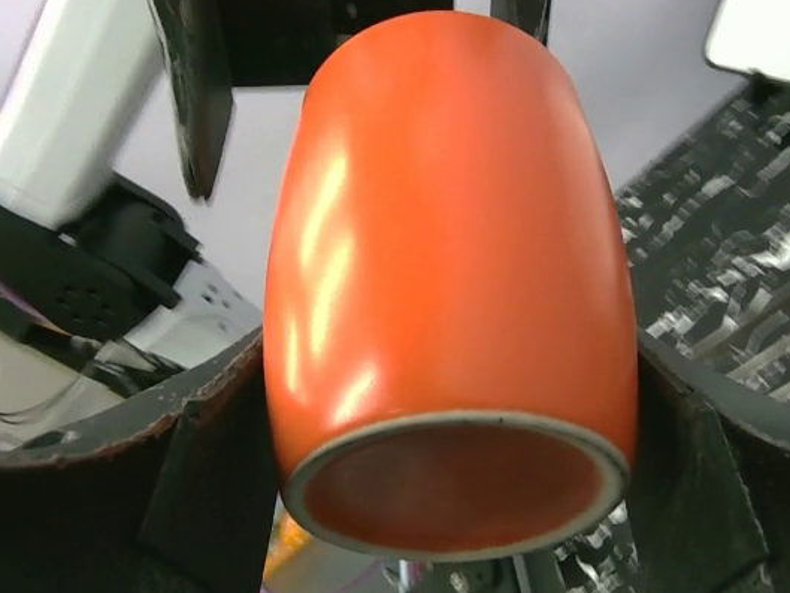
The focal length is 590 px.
1. gripper aperture needed for the orange mug?
A. 37 millimeters
B. 67 millimeters
B.
2. What is the longest dimension of the orange mug?
A. 166 millimeters
B. 60 millimeters
C. 84 millimeters
D. 118 millimeters
D.
3. Give me the range from the camera to the orange mug.
A. 39 millimeters
B. 82 millimeters
B.
